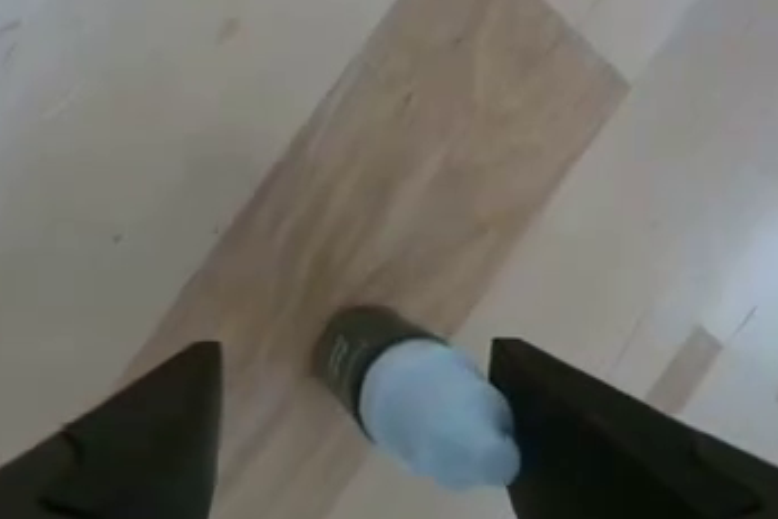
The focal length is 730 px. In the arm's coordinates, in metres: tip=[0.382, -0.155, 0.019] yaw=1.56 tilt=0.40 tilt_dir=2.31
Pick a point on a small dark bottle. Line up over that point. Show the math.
Small dark bottle: pixel (414, 407)
Where the gripper would land: (362, 377)
Error right in the image ≈ 0.003 m
Error up in the image ≈ -0.002 m
Image right, in the arm's axes = (cos(yaw), sin(yaw)) = (cos(1.56), sin(1.56)) = (0.011, 1.000)
Image up, in the arm's axes = (-sin(yaw), cos(yaw)) = (-1.000, 0.011)
Move = error right · image right + error up · image up = 0.003 · (0.011, 1.000) + (-0.002) · (-1.000, 0.011) = (0.002, 0.003) m
New position = tip + move = (0.382, -0.155) + (0.002, 0.003) = (0.384, -0.152) m
Distance to move = √(0.002² + 0.003²) = 0.004 m
Lined up before moving (within 0.02 m)? 0.004 < 0.02, so yes
